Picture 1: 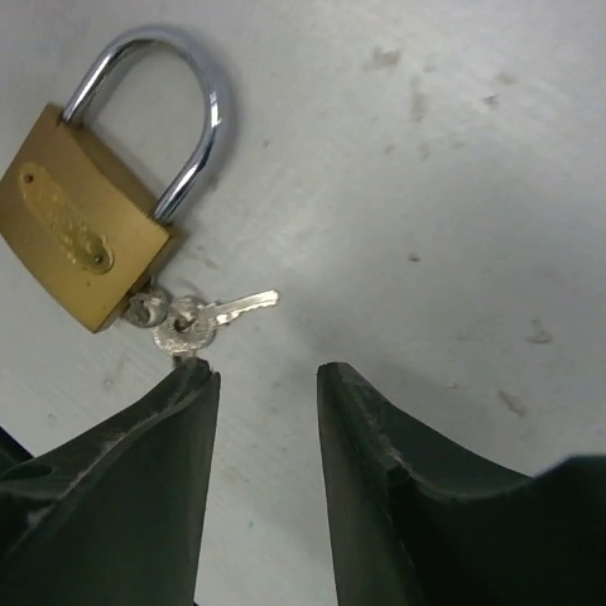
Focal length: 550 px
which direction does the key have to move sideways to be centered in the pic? Right.
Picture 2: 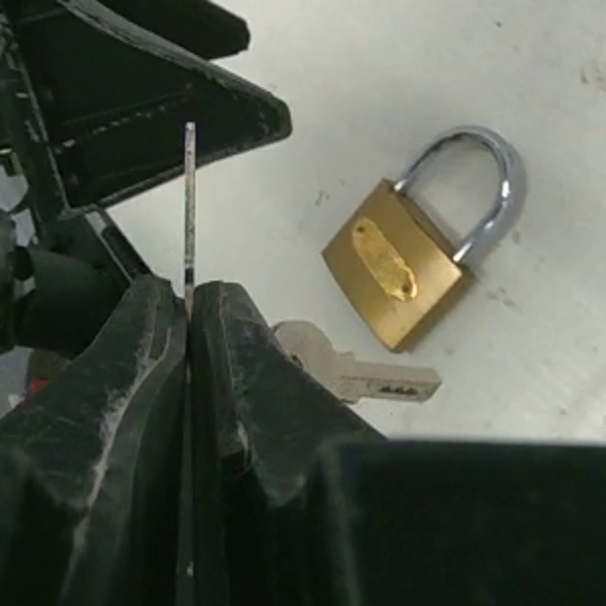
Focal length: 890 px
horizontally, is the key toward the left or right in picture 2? Right.
